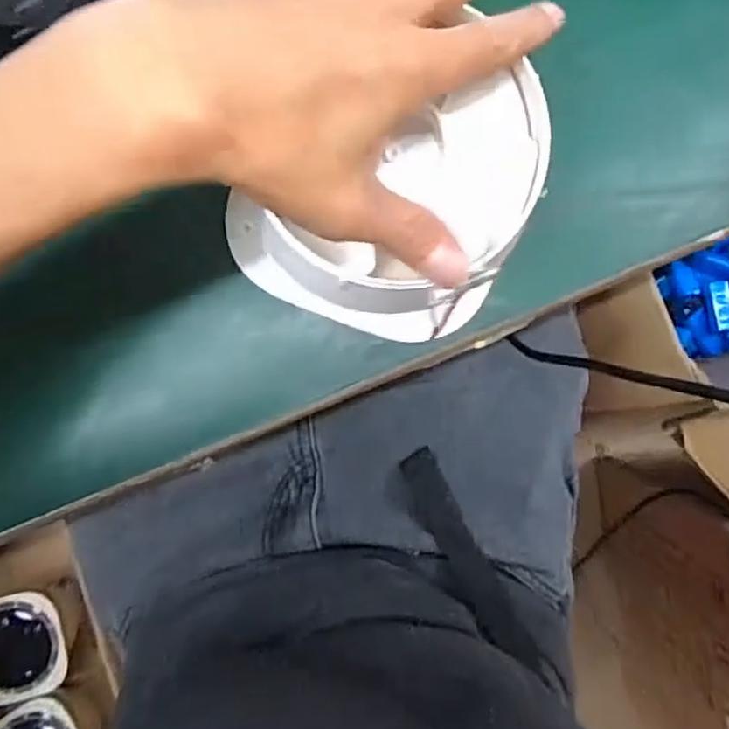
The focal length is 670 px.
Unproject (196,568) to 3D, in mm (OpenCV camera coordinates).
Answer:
(-123, 144, 512)

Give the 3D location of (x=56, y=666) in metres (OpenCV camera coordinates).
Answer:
(-0.402, 0.385, 0.932)

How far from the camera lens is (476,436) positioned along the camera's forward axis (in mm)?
524

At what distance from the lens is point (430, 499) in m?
0.512

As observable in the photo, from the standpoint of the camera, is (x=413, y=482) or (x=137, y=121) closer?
(x=137, y=121)

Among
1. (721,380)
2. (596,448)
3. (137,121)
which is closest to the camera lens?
(137,121)

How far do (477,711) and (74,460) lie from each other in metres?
0.343

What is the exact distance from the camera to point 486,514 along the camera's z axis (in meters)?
0.514

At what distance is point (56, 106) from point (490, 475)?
0.422 meters

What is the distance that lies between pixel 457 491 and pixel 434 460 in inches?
1.08

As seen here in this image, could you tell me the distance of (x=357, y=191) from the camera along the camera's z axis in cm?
20.3

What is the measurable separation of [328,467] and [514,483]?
139 millimetres

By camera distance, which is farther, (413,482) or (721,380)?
(721,380)

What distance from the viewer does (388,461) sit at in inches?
20.71

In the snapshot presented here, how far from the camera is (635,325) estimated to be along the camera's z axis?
68.0cm

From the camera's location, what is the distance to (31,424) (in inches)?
20.23

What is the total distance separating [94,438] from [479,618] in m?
0.325

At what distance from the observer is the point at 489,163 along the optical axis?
0.898 feet

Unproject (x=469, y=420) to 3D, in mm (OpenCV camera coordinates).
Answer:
(80, 39, 526)

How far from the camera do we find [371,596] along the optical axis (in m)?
0.488

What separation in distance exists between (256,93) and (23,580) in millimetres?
1100

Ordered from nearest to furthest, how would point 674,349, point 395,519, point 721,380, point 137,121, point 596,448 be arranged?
point 137,121 → point 395,519 → point 674,349 → point 721,380 → point 596,448
